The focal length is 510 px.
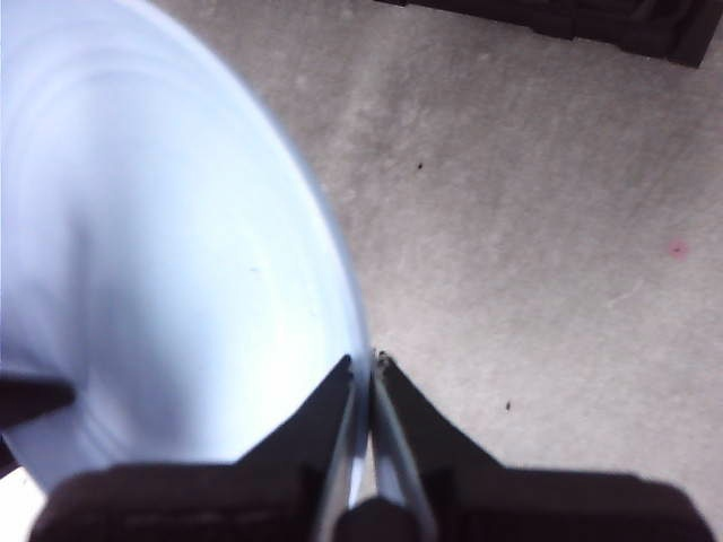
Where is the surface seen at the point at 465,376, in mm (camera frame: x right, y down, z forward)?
(63, 71, 337)

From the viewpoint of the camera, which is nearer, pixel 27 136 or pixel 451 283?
pixel 27 136

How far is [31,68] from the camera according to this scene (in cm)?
15.5

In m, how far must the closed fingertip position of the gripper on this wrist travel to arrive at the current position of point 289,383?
0.03

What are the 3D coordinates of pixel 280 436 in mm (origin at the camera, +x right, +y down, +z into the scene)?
(-16, 29, 88)

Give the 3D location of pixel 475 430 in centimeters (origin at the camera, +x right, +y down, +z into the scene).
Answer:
(6.9, 10.6, 33.6)

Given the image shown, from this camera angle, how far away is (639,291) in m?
0.29

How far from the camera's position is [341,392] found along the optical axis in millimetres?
106

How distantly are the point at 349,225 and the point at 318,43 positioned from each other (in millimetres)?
134

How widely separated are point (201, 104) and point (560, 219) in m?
0.23

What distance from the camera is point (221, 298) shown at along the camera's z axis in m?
0.16

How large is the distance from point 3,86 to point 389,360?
149 millimetres

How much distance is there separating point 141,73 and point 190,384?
0.10 meters

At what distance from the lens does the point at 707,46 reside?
261 millimetres

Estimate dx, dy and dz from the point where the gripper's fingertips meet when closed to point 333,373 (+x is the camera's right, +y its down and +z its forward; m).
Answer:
(-0.008, -0.002, -0.017)

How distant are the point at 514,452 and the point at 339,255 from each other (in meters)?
0.24

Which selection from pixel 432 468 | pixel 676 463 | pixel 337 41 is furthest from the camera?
pixel 337 41

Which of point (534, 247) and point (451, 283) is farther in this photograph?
point (451, 283)

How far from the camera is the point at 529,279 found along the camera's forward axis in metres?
0.32

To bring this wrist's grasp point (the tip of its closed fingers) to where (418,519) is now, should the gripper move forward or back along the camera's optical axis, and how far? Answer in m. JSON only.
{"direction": "back", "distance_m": 0.059}

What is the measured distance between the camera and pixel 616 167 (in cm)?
29.4

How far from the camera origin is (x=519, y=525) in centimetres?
5.4

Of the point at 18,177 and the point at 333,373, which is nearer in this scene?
the point at 333,373

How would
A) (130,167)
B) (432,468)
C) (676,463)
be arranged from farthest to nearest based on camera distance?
(676,463), (130,167), (432,468)

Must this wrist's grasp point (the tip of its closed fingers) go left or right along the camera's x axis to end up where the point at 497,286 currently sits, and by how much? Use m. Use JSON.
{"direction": "right", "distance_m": 0.081}

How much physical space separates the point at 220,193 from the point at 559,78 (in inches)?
9.38

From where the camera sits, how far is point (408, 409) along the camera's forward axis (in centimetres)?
10.0
